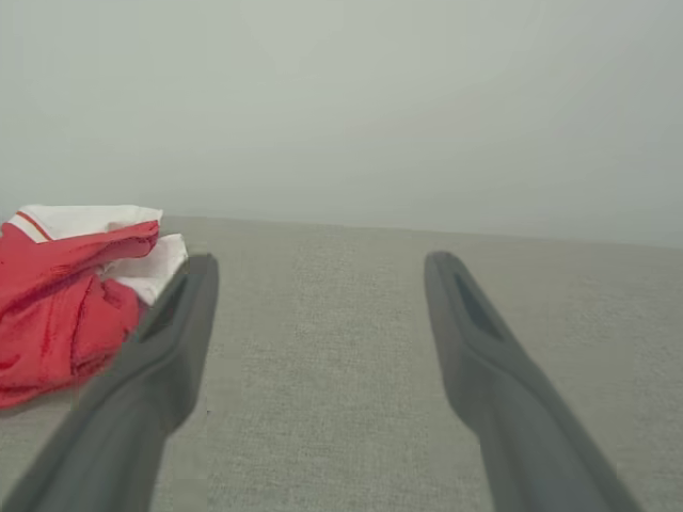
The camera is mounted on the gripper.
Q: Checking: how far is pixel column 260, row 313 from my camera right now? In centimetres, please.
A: 37.0 cm
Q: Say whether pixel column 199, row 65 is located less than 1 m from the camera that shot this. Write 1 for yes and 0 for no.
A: 1
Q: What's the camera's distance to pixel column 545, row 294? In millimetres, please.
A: 401 mm
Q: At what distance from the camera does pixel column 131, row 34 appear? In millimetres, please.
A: 636 mm
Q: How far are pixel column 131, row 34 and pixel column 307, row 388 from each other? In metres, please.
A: 0.541 m
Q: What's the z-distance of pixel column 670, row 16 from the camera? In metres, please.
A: 0.571 m
